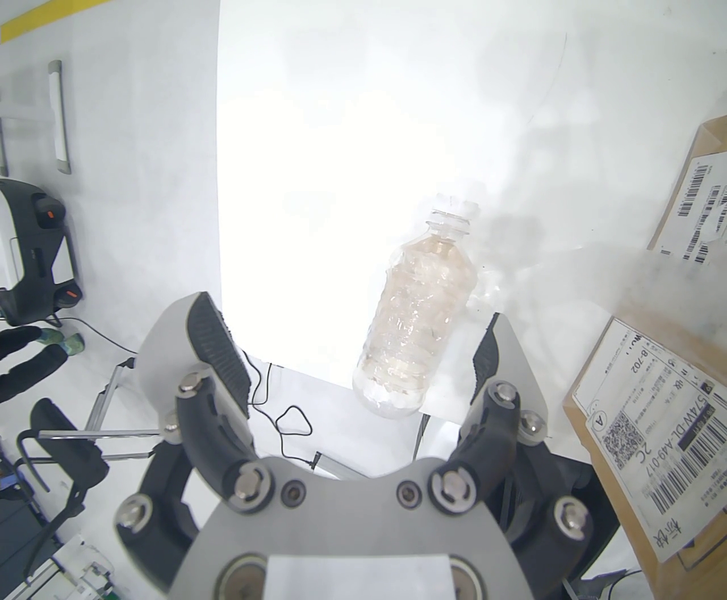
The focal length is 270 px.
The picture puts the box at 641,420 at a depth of 15 cm.
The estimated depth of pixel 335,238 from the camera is 26 cm.
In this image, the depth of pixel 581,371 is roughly 23 cm.
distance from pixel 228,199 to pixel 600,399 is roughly 37 cm
